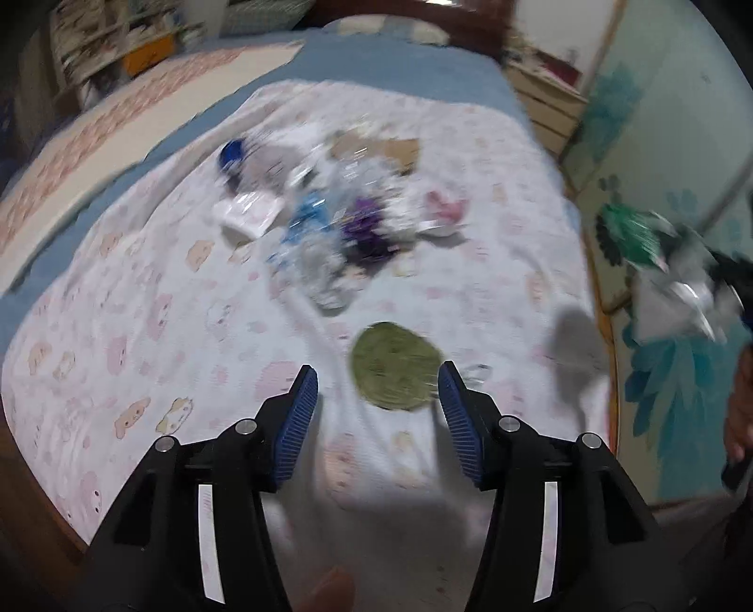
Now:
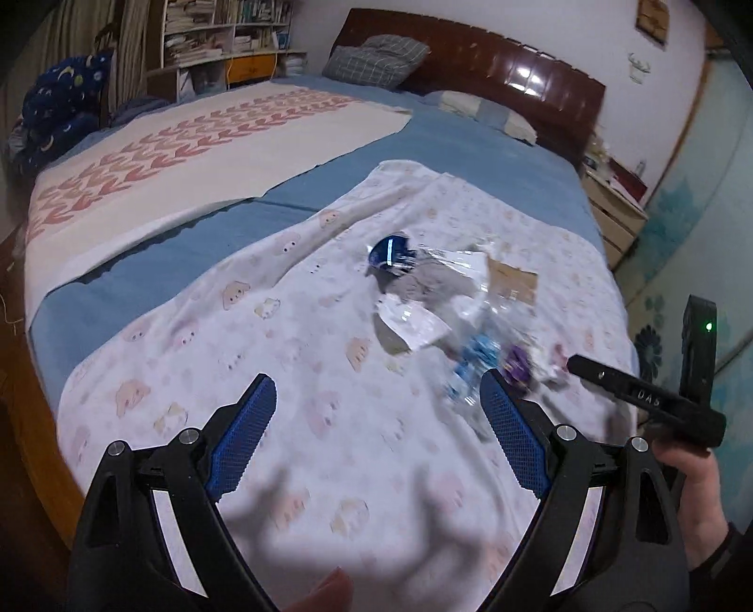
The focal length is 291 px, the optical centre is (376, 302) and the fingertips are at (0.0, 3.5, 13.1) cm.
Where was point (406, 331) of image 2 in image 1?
[248, 221]
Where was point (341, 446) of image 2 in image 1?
[172, 344]
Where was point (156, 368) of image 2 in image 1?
[54, 329]
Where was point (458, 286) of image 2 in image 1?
[292, 160]
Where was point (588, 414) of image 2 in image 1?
[502, 272]
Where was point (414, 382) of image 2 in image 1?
[253, 268]
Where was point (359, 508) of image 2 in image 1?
[185, 407]
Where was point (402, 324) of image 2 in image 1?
[242, 215]
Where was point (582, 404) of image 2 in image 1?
[490, 260]
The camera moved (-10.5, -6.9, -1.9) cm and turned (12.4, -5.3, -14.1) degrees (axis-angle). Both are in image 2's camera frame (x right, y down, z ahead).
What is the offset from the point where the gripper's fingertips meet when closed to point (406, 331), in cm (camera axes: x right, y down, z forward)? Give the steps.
Match in image 1: (248, 221)
Lens distortion: too large to triangulate
Estimated depth ~ 28.2 cm
Right of the camera = (x - centre x) * depth / focal length = (406 - 376) * 28.2 / 291 = 2.9 cm
Down from the camera = (y - centre y) * depth / focal length = (331 - 302) * 28.2 / 291 = 2.8 cm
From the fingertips = (right, down, depth) - fingertips = (2.9, 2.8, 28.2) - (0.0, 3.5, 13.1) = (2.9, -0.7, 15.1) cm
Between the fingers? no
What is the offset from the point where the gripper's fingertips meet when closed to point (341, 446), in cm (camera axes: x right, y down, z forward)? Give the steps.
Match in image 1: (172, 344)
Lens distortion: too large to triangulate
Estimated depth ~ 18.5 cm
Right of the camera ~ -2.4 cm
Down from the camera ~ 10.1 cm
From the fingertips = (right, down, depth) - fingertips = (-2.4, 10.1, 18.5) - (0.0, 3.5, 13.1) = (-2.4, 6.6, 5.4) cm
Between the fingers? no
